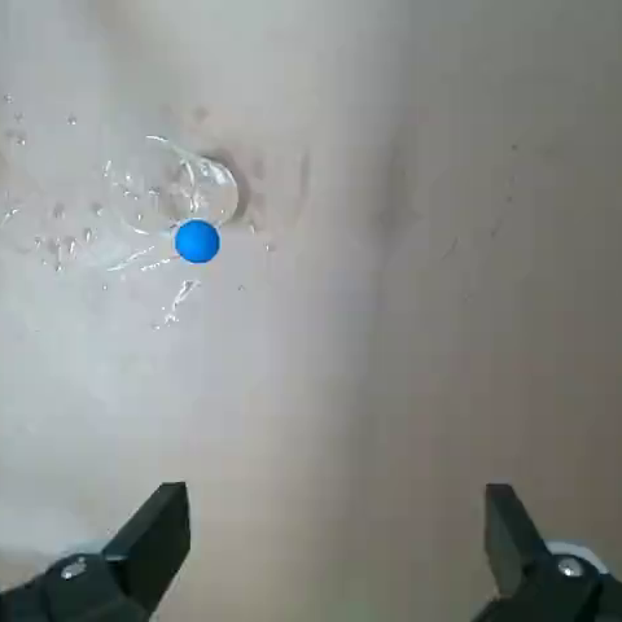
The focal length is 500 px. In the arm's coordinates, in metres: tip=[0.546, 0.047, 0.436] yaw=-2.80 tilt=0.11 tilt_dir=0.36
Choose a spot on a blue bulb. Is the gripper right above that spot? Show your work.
Blue bulb: pixel (198, 239)
Spot straight below the gripper: (404, 315)
Gap right in the image ≈ -0.154 m
Gap up in the image ≈ 0.084 m
Image right, in the arm's axes = (cos(yaw), sin(yaw)) = (cos(-2.80), sin(-2.80)) = (-0.942, -0.335)
Image up, in the arm's axes = (-sin(yaw), cos(yaw)) = (0.335, -0.942)
Move = gap right × image right + gap up × image up = -0.154 × (-0.942, -0.335) + 0.084 × (0.335, -0.942) = (0.173, -0.028) m
New position = tip + move = (0.546, 0.047) + (0.173, -0.028) = (0.719, 0.019) m
Length of the move = √(0.173² + (-0.028)²) = 0.175 m
Lined up (within 0.02 m)? 0.175 ≥ 0.02, so no
